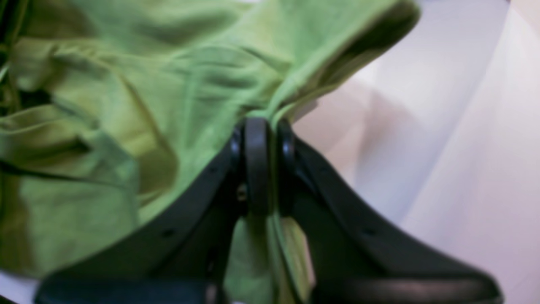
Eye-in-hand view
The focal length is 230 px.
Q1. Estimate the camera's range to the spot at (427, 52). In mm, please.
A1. 205 mm

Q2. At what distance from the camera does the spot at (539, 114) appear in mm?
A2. 247 mm

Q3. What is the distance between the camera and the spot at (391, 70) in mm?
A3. 196 mm

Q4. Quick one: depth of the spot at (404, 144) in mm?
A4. 202 mm

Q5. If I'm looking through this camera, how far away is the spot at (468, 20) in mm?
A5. 216 mm

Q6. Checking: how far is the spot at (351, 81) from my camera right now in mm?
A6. 187 mm

